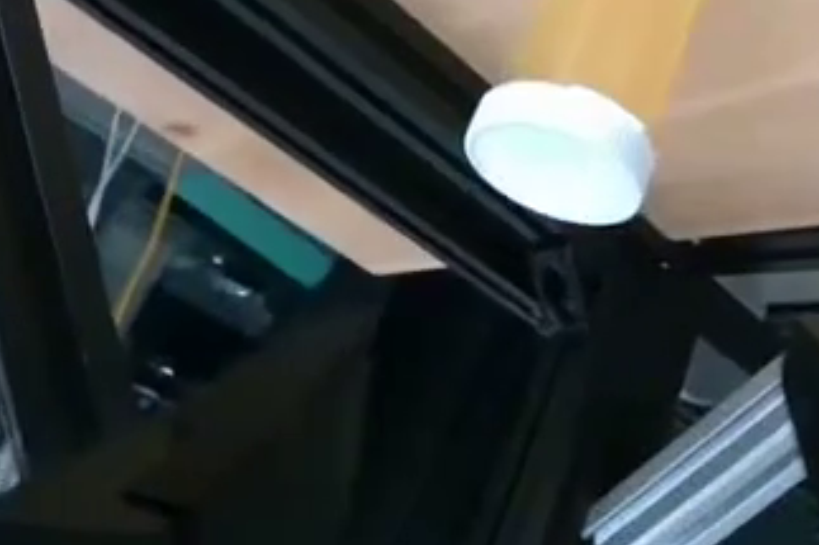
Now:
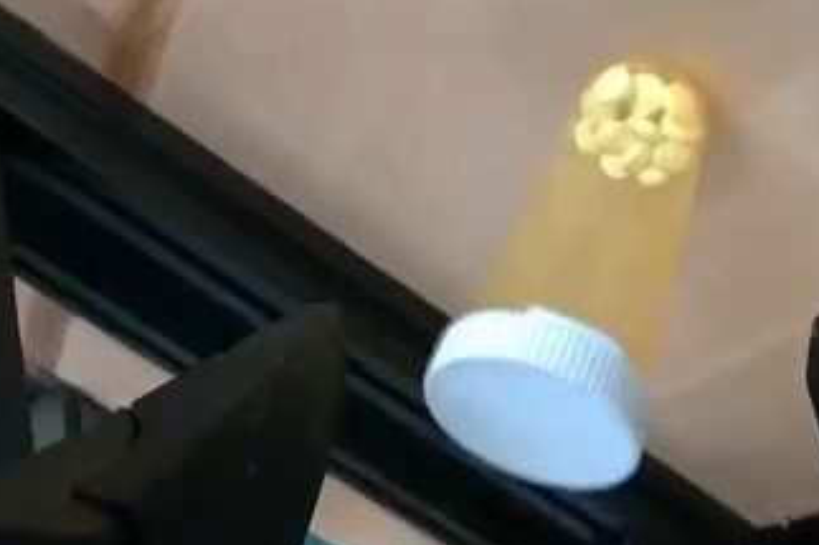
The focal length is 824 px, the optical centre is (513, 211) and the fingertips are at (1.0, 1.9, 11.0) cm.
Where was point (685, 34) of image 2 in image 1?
out of view
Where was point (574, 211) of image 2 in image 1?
out of view
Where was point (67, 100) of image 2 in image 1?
out of view
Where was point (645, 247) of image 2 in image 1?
[657, 19]
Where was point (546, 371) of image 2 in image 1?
[579, 141]
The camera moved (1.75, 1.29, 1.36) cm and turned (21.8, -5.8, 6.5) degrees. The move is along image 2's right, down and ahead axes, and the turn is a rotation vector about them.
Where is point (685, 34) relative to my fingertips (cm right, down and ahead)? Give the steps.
Match in image 1: out of view, so can't triangulate
Depth ≈ 13.0 cm
Right of the camera = (x - centre x) · depth / focal length = (685 - 513) · 13.0 / 824 = 2.7 cm
Down from the camera = (y - centre y) · depth / focal length = (34 - 211) · 13.0 / 824 = -2.8 cm
From the fingertips = (right, down, depth) - fingertips = (2.7, -2.8, 13.0) - (1.0, 1.9, 11.0) = (1.7, -4.7, 2.0) cm
If I closed now, would that point be between the fingertips? no
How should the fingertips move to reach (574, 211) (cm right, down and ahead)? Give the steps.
Match in image 1: out of view, so can't triangulate
Depth ≈ 11.5 cm
Right of the camera = (x - centre x) · depth / focal length = (574 - 513) · 11.5 / 824 = 0.9 cm
Down from the camera = (y - centre y) · depth / focal length = (211 - 211) · 11.5 / 824 = 0.0 cm
From the fingertips = (right, down, depth) - fingertips = (0.9, 0.0, 11.5) - (1.0, 1.9, 11.0) = (-0.1, -1.9, 0.5) cm
If I closed now, would that point be between the fingertips? maybe
